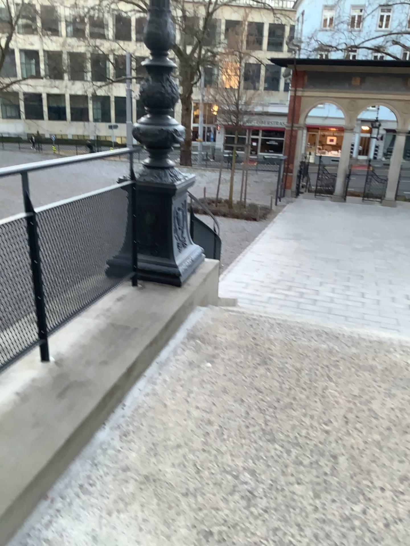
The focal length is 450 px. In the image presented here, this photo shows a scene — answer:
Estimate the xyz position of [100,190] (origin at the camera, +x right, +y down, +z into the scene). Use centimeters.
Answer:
(-63, -47, 273)

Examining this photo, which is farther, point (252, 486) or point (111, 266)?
point (111, 266)

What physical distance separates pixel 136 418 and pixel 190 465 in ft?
1.34

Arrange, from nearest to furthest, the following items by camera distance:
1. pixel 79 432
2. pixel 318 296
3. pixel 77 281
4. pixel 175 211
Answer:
pixel 79 432 → pixel 77 281 → pixel 175 211 → pixel 318 296

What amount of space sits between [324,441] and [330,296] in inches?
79.1

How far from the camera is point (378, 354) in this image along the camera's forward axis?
2.93 meters

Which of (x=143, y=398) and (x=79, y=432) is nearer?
(x=79, y=432)

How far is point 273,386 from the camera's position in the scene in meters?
2.54

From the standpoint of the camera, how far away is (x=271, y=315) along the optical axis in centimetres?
346

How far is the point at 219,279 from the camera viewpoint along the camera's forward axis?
13.9 ft

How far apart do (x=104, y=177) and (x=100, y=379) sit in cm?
124

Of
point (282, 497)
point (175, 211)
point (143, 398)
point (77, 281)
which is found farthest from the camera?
point (175, 211)

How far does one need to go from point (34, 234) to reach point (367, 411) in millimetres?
1879

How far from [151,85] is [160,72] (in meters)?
0.10

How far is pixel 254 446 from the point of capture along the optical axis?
2.09 metres

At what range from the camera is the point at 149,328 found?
9.13 ft

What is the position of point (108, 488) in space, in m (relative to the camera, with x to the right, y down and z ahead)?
(-0.38, 0.89, 1.82)

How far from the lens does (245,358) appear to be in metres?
2.81

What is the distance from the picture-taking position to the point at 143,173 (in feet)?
10.8

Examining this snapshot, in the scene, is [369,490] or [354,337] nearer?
[369,490]

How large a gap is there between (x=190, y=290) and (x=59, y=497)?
1.83m

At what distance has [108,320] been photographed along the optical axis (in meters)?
2.84

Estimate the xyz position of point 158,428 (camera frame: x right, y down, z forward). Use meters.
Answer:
(-0.22, 0.78, 2.17)
